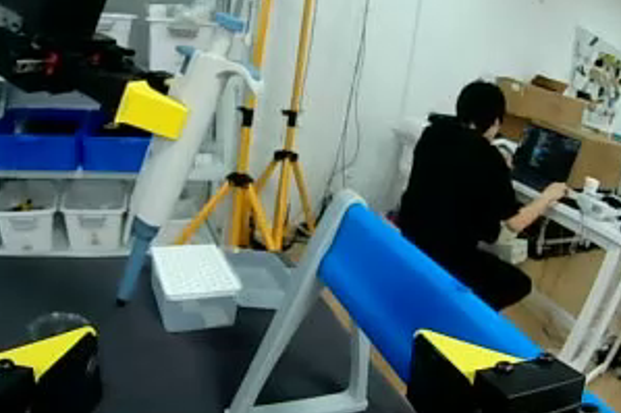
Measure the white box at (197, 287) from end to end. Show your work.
True size ≈ 11.4 cm
Endpoints: (155, 290), (240, 285)
Size in pixels = √((240 - 155)² + (290 - 285)²) = 85 px
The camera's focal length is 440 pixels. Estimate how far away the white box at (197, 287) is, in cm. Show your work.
Distance = focal length · true size / size in pixels = 440 · 11.4 / 85 = 59.0 cm
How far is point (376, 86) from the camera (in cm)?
266.2
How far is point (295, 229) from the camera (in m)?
2.67
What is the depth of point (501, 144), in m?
2.04
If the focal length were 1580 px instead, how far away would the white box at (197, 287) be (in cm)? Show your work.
Distance = focal length · true size / size in pixels = 1580 · 11.4 / 85 = 211.9 cm
